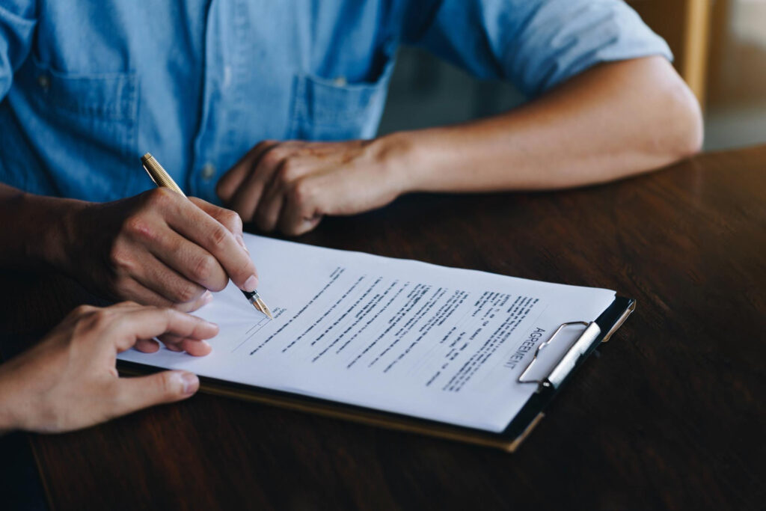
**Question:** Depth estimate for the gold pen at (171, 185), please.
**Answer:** 77.9 cm

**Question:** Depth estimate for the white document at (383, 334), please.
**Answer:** 70.4 cm

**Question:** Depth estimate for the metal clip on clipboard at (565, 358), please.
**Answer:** 66.2 cm

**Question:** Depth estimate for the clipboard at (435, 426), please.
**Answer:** 62.4 cm

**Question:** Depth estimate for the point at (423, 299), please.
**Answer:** 74.3 cm

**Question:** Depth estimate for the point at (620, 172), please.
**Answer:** 95.3 cm

